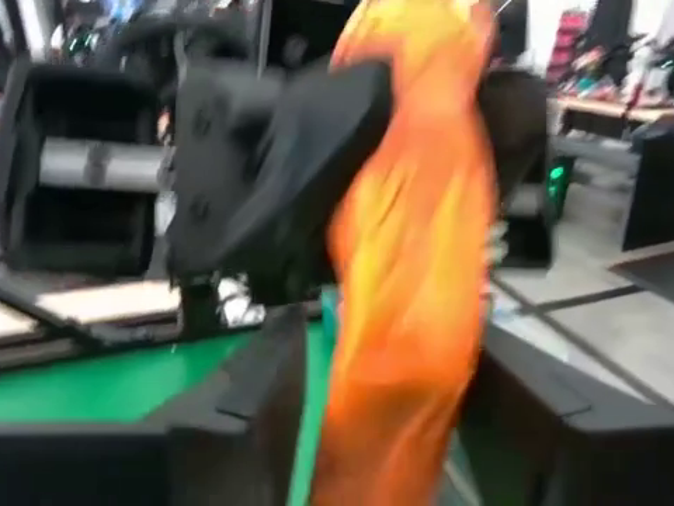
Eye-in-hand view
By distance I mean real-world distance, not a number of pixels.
- So how far is the spot at pixel (115, 78) from the spot at pixel (266, 340)?
- 4.5 inches.
- For the log: distance between the spot at pixel (125, 145) and the spot at pixel (655, 141)?
- 132.4 inches.
- Could you estimate how far the spot at pixel (232, 93) is from the camera?
- 5.1 inches.
- How far away does the spot at pixel (125, 145) sit from the point where this was shot?
- 5.9 inches.
- Please estimate how far the spot at pixel (197, 167) lies from the spot at pixel (656, 221).
- 142.4 inches.
- Can you tell if the spot at pixel (655, 141) is more than 200 inches away from the camera? True or false?
- False.
- Let me know the depth of the spot at pixel (656, 221).
- 119.8 inches.
